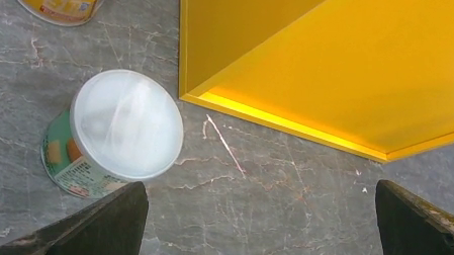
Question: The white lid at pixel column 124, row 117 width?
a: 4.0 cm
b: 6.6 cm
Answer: b

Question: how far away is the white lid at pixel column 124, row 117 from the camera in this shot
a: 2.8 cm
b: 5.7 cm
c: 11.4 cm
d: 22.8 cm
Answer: d

